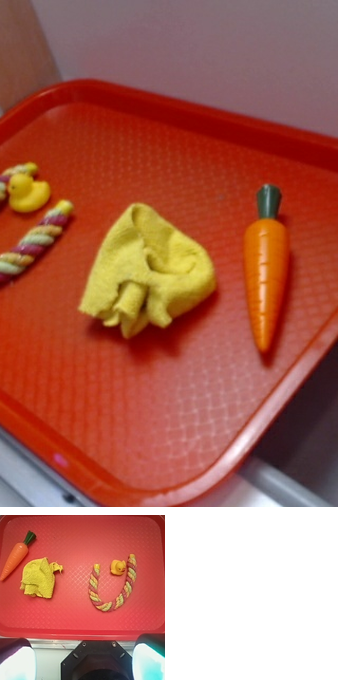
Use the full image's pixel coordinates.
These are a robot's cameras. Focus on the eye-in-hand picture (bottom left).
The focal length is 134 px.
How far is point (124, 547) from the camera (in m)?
0.298
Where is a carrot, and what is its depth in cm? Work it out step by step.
Pixel: (14, 559)
Edges: (0, 580), (32, 532)
Apparent size = sqrt((32 - 0)^2 + (580 - 532)^2) = 58 px
True size ≈ 12.8 cm
Distance from the camera = focal length * true size / apparent size = 134 * 12.8 / 58 = 29.6 cm
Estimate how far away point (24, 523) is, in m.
0.310
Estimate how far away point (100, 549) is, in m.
0.299
